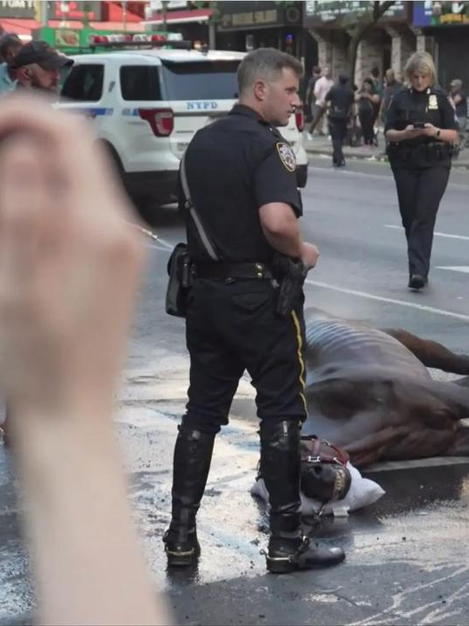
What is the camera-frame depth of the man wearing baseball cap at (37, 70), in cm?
701.6
